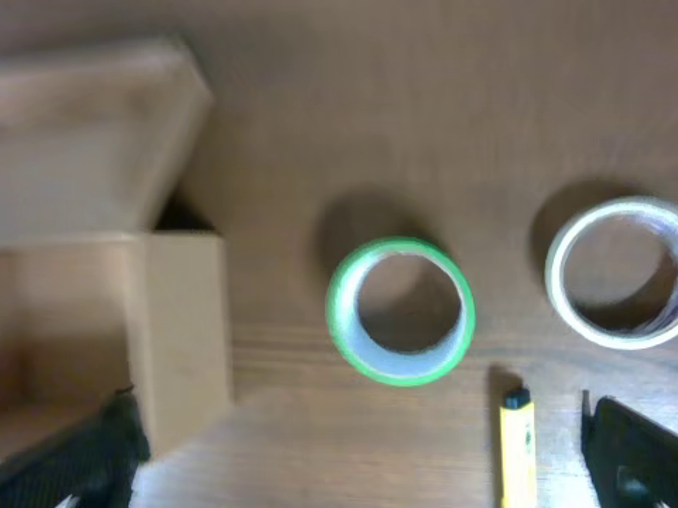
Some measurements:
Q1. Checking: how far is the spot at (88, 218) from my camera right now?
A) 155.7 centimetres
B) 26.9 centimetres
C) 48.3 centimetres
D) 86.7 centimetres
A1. B)

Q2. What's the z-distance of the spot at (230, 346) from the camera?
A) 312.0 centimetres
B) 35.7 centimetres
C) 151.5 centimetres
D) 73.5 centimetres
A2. B)

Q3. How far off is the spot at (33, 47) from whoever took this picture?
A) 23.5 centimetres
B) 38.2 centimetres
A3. B)

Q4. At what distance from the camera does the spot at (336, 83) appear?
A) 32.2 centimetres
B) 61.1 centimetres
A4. A)

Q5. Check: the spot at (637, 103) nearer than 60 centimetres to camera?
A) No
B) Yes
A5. B)

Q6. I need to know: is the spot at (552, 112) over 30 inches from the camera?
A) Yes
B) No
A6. B)

